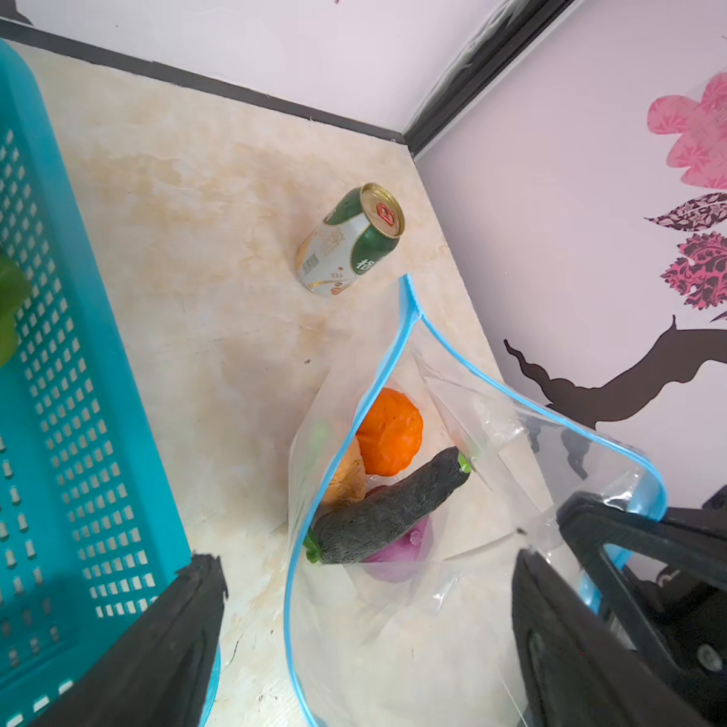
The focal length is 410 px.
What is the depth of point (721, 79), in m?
0.47
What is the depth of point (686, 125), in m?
0.49
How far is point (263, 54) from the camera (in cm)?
48.6
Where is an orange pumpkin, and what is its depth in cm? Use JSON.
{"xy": [391, 428], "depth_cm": 36.4}
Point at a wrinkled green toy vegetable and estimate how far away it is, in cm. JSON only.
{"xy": [358, 528], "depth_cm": 29.5}
